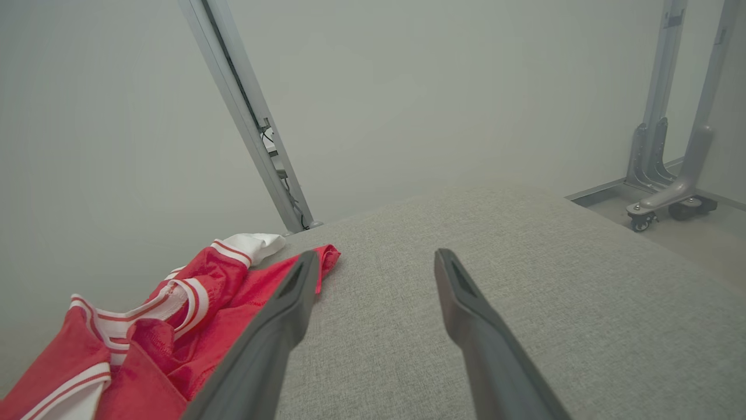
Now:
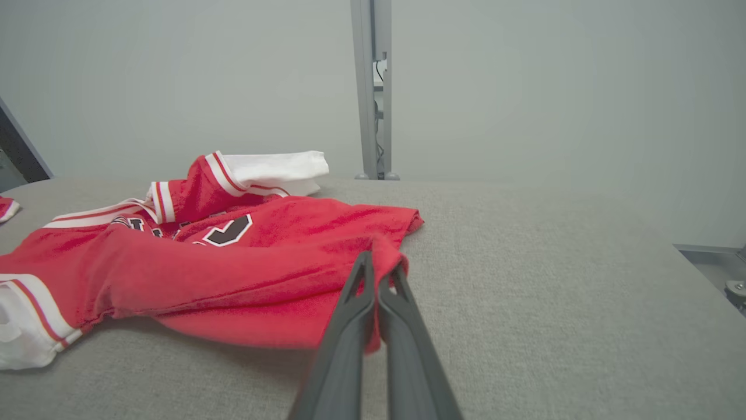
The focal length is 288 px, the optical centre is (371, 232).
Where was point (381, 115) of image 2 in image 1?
[284, 174]
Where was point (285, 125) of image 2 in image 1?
[192, 213]
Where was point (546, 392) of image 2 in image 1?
hidden
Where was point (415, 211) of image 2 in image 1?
[326, 247]
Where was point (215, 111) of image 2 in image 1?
[112, 224]
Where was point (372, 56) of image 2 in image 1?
[256, 127]
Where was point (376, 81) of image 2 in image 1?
[269, 147]
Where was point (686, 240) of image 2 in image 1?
[582, 186]
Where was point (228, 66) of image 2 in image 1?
[113, 176]
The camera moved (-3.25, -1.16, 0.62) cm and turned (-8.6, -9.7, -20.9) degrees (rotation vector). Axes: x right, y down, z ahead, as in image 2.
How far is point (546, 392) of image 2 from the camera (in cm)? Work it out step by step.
In image 1: hidden, so can't triangulate
Depth ≈ 16.7 cm
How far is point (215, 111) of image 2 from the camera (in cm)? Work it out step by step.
In image 1: (112, 224)
Lens distortion: small
Without the rotation = (112, 224) rotated by (8.6, 9.7, 20.9) degrees = (206, 108)
Parallax in x = 206 − 215 = -9 px, too small to triangulate
Depth ≈ 66.6 cm
